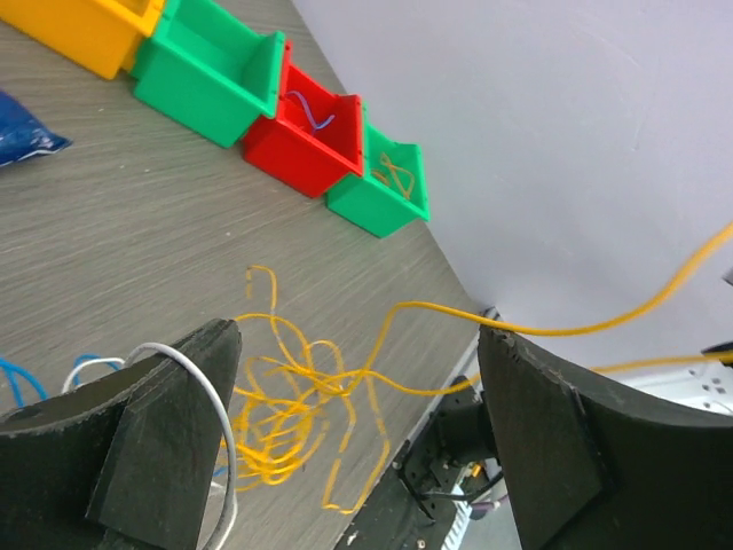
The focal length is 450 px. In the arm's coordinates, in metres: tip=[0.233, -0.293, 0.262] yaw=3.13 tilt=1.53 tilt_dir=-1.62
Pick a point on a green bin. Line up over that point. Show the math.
Green bin: at (207, 71)
Spot straight below the gripper: (103, 467)
Error right in the image ≈ -0.043 m (as if seen from straight overhead; perspective puts the point's pixel right of the landing spot)
Error up in the image ≈ 0.311 m
Image right, in the arm's axes = (cos(yaw), sin(yaw)) = (cos(3.13), sin(3.13)) = (-1.000, 0.012)
Image up, in the arm's axes = (-sin(yaw), cos(yaw)) = (-0.012, -1.000)
Move = error right × image right + error up × image up = -0.043 × (-1.000, 0.012) + 0.311 × (-0.012, -1.000) = (0.039, -0.312) m
Target = tip + move = (0.233, -0.293) + (0.039, -0.312) = (0.272, -0.605) m
Distance to move = √(0.039² + (-0.312)²) = 0.314 m
Lined up before the move (within 0.02 m)? 0.314 ≥ 0.02, so no
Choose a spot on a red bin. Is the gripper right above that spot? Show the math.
Red bin: at (309, 146)
Spot straight below the gripper: (103, 467)
Error right in the image ≈ 0.076 m
Error up in the image ≈ 0.316 m
Image right, in the arm's axes = (cos(yaw), sin(yaw)) = (cos(3.13), sin(3.13)) = (-1.000, 0.012)
Image up, in the arm's axes = (-sin(yaw), cos(yaw)) = (-0.012, -1.000)
Move = error right × image right + error up × image up = 0.076 × (-1.000, 0.012) + 0.316 × (-0.012, -1.000) = (-0.080, -0.315) m
Target = tip + move = (0.233, -0.293) + (-0.080, -0.315) = (0.153, -0.608) m
Distance to move = √((-0.080)² + (-0.315)²) = 0.325 m
Lined up (within 0.02 m)? 0.325 ≥ 0.02, so no
